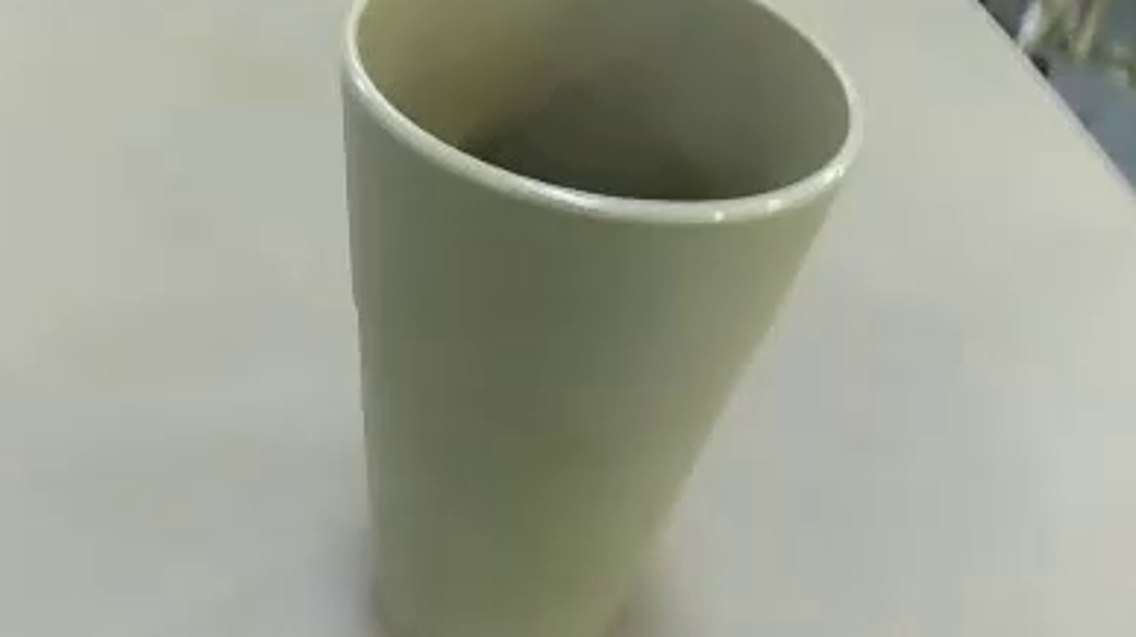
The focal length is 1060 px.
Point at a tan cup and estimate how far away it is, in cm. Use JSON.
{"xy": [585, 312], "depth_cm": 15.5}
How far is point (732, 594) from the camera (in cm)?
28.7
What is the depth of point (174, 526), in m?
0.28
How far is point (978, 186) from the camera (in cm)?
45.2
